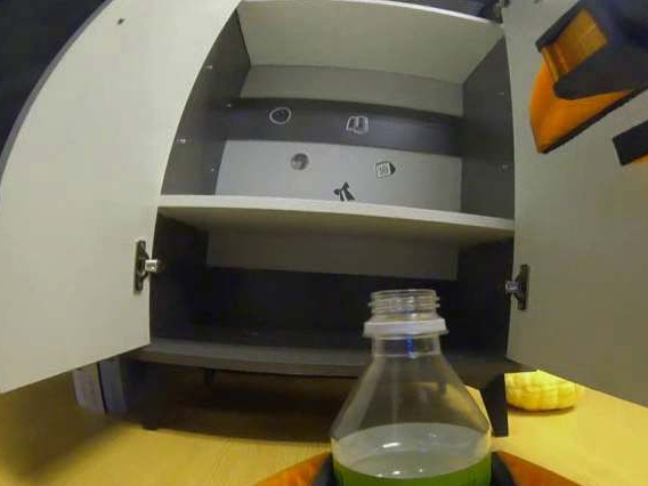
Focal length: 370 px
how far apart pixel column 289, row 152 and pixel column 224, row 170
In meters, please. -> Approximately 0.143 m.
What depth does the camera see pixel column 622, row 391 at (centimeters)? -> Maybe 19.5 cm.
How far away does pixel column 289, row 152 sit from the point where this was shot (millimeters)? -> Looks like 747 mm.
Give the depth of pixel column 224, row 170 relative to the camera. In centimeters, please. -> Approximately 74.6 cm.
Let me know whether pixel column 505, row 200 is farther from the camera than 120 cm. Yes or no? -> No
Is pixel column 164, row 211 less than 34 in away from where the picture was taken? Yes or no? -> Yes
